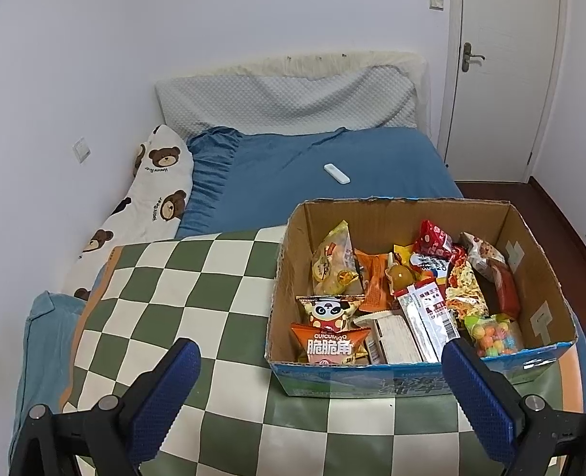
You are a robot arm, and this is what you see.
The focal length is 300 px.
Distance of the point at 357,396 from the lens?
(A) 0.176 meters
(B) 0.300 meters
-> (B) 0.300 meters
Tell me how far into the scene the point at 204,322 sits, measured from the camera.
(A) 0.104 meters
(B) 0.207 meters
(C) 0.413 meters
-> (C) 0.413 meters
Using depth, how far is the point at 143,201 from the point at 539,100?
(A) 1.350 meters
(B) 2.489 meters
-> (B) 2.489 meters
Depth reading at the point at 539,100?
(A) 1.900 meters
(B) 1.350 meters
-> (B) 1.350 meters
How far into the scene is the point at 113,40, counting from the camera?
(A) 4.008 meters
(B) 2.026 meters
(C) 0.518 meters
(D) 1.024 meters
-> (D) 1.024 meters
